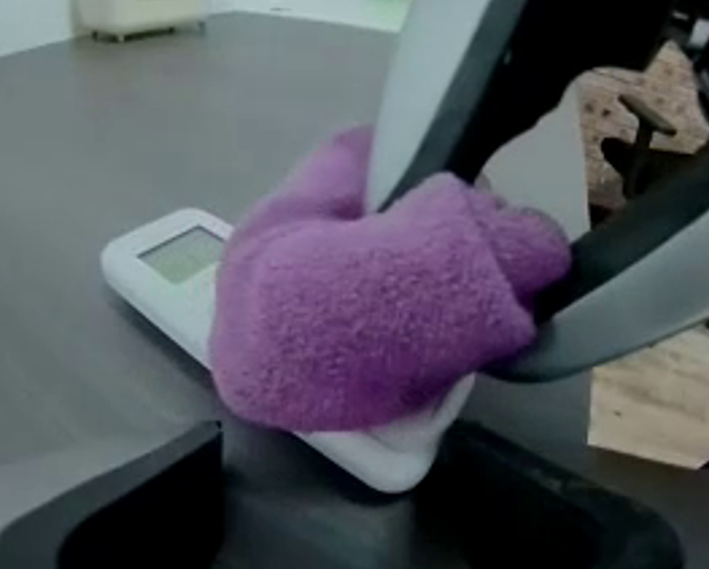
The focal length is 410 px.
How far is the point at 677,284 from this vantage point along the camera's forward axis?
0.071m

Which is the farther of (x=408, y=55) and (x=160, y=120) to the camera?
(x=160, y=120)

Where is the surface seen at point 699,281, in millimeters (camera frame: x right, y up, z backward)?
(69, -1, -68)

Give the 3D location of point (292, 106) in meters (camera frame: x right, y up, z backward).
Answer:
(-0.052, 0.151, -0.321)

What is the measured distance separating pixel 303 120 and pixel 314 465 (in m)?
0.263

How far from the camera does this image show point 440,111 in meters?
0.089

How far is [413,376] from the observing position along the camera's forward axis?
3.04 inches

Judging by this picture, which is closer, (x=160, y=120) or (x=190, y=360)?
(x=190, y=360)

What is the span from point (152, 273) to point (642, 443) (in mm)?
1252

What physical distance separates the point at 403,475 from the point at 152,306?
87 millimetres

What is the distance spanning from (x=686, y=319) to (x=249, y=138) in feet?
0.858

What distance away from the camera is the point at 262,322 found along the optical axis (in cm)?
8.1

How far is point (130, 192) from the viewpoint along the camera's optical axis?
197 mm

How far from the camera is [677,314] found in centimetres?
7.2

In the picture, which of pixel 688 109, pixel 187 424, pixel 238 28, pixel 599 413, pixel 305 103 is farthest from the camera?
pixel 688 109

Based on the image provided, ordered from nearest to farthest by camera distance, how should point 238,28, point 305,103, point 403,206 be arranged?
point 403,206 < point 305,103 < point 238,28

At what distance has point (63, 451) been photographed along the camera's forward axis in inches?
3.86

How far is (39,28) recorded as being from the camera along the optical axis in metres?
0.470

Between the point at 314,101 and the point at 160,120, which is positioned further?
the point at 314,101

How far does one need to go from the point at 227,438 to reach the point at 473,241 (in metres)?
0.088

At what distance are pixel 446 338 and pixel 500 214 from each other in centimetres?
2.6

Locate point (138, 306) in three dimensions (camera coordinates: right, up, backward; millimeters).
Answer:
(-70, -8, -123)

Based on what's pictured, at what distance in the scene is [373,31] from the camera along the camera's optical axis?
0.709 metres
